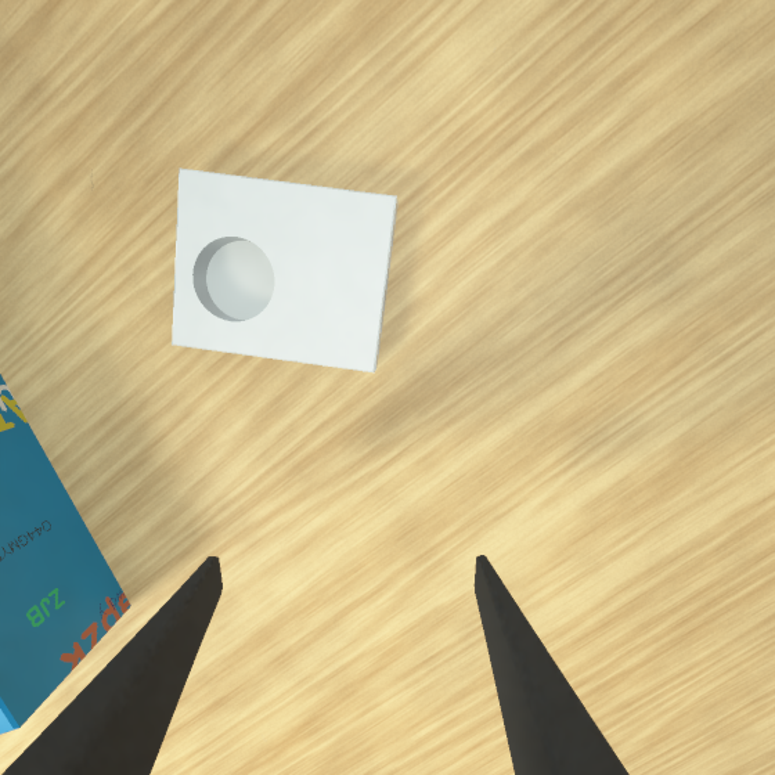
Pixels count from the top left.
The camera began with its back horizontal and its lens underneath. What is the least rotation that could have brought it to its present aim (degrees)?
11
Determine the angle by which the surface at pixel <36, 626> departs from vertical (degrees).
0
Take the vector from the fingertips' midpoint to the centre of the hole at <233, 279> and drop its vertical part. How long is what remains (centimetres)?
9
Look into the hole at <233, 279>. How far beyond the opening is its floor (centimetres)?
1
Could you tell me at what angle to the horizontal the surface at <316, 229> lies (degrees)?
0
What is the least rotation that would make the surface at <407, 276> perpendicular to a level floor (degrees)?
90
